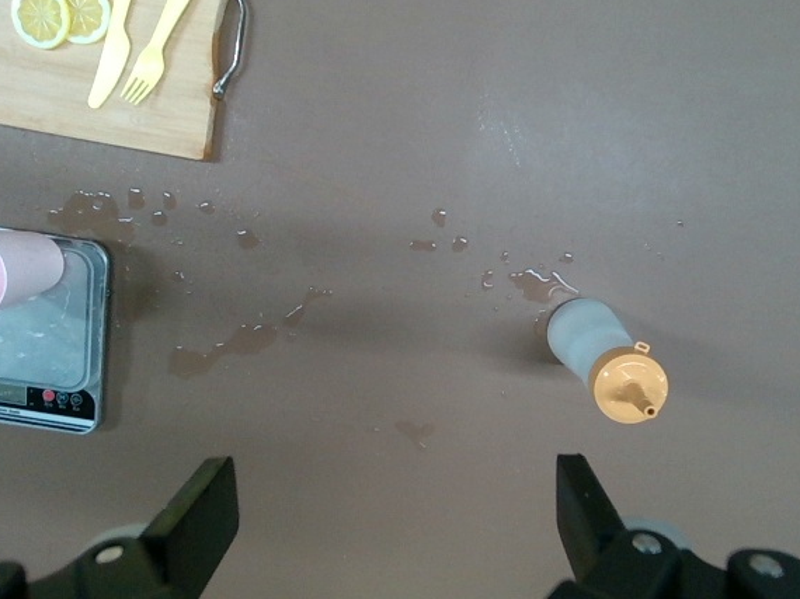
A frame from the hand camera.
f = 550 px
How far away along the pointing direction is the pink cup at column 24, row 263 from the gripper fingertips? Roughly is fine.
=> I'd say 0.30 m.
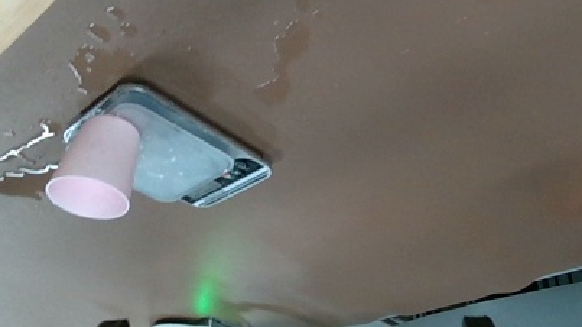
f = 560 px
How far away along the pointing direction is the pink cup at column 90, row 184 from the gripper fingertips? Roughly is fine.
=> I'd say 0.36 m.
